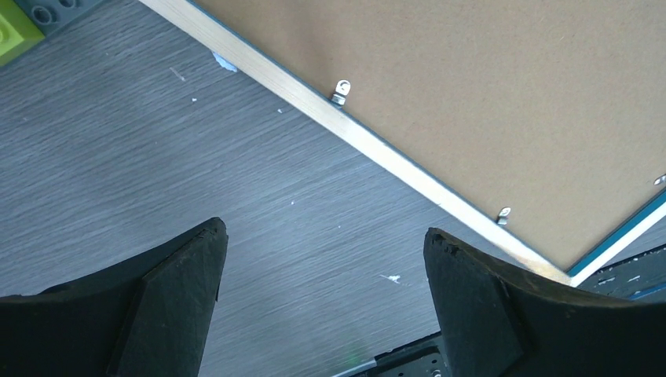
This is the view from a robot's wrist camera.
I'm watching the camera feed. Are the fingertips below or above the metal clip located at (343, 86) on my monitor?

Below.

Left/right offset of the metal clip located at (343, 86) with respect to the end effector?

Right: 0.4 inches.

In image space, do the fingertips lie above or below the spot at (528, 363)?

Above.

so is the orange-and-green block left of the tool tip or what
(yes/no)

Yes.

